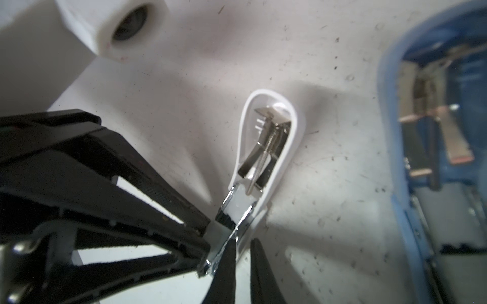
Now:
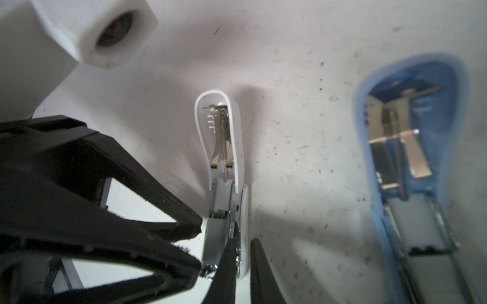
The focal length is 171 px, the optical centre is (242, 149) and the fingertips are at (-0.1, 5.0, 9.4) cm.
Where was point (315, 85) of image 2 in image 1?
[329, 63]
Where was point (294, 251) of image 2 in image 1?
[302, 246]
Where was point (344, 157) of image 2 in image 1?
[361, 143]
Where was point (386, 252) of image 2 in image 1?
[410, 248]
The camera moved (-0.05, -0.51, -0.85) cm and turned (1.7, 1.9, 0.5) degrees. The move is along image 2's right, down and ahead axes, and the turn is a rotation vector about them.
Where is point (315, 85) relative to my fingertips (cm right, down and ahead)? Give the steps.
Same point in image 1: (329, 63)
Lens distortion: small
Without the rotation = (329, 63) rotated by (-1.7, -1.9, -0.5) degrees = (320, 70)
Disparity in y = 70 - 85 = -15 px
Pixels from centre = 70 - 149 = -79 px
Depth = (focal length * move down - pixels from centre * move ahead) / disparity = (171 * (-0.51) - (-79) * (-0.85)) / (-15) = (-87.21 - 67.15) / (-15) = -154.36 / (-15) = 10.3 cm
Right of the camera ~ 4.4 cm
Down from the camera ~ -3.6 cm
From the fingertips = (right, down, depth) - fingertips = (4.4, -3.6, 10.3) - (-0.1, 5.0, 9.4) = (4.5, -8.6, 0.9) cm
Between the fingers? no
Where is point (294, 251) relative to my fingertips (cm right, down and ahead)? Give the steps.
Same point in image 1: (302, 246)
Lens distortion: small
Without the rotation = (302, 246) rotated by (-1.7, -1.9, -0.5) degrees = (298, 251)
Disparity in x = 298 - 294 = 4 px, too small to triangulate
Depth by eye ~ 10.1 cm
Right of the camera ~ 3.1 cm
Down from the camera ~ 5.7 cm
From the fingertips = (right, down, depth) - fingertips = (3.1, 5.7, 10.1) - (-0.1, 5.0, 9.4) = (3.2, 0.7, 0.7) cm
Between the fingers? maybe
